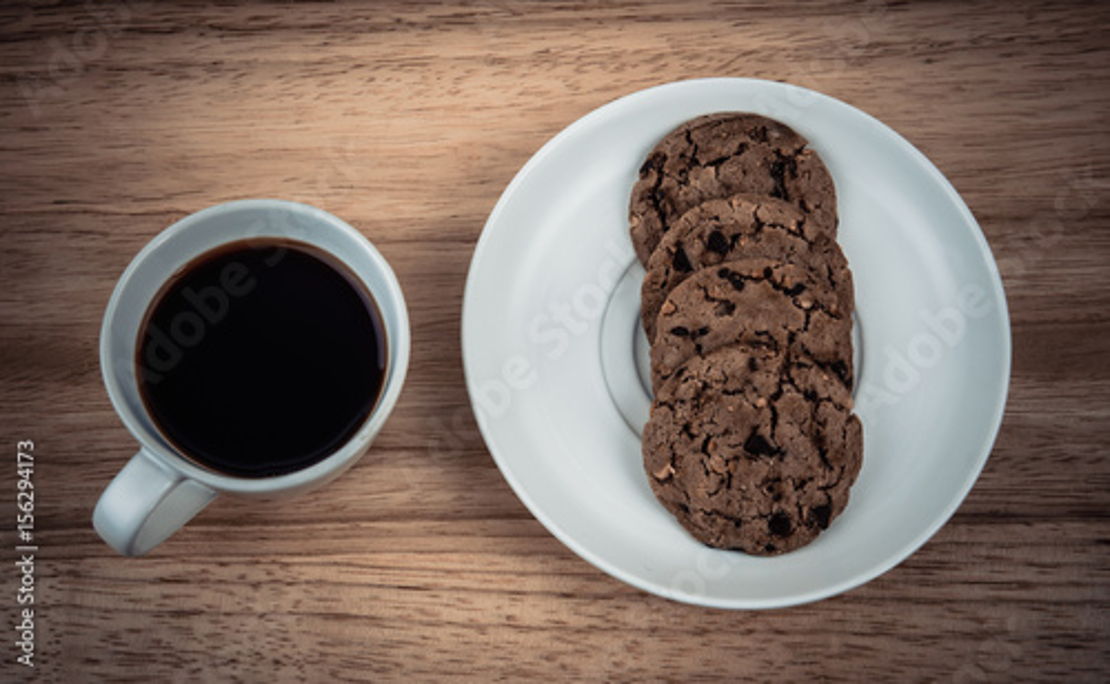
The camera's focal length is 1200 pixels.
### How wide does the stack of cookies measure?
2.2 in.

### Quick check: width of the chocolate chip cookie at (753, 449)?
2.4 in.

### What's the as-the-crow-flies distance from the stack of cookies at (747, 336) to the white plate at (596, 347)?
2.0 in.

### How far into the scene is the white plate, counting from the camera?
14.4 in.

